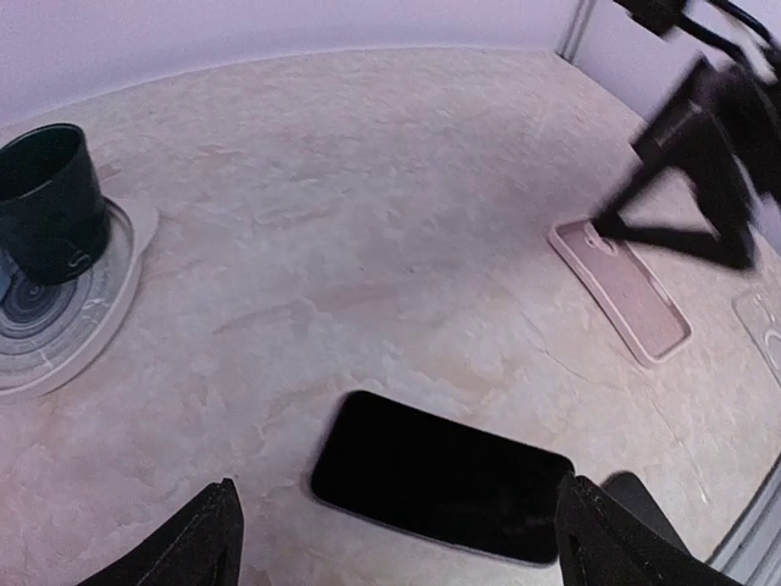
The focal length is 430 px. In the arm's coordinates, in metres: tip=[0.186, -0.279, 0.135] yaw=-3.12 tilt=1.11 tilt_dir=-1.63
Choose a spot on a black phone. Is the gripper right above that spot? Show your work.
Black phone: at (419, 473)
Spot straight below the gripper: (356, 543)
Gap right in the picture ~ 0.033 m
Gap up in the picture ~ 0.038 m
Picture right, in the arm's axes = (cos(yaw), sin(yaw)) = (cos(-3.12), sin(-3.12)) = (-1.000, -0.022)
Picture up, in the arm's axes = (-sin(yaw), cos(yaw)) = (0.022, -1.000)
Move = gap right * picture right + gap up * picture up = 0.033 * (-1.000, -0.022) + 0.038 * (0.022, -1.000) = (-0.032, -0.039) m
Target = tip + move = (0.186, -0.279) + (-0.032, -0.039) = (0.154, -0.318) m
Length of the move = sqrt((-0.032)**2 + (-0.039)**2) = 0.050 m
Lined up (within 0.02 m)? 0.050 >= 0.02, so no
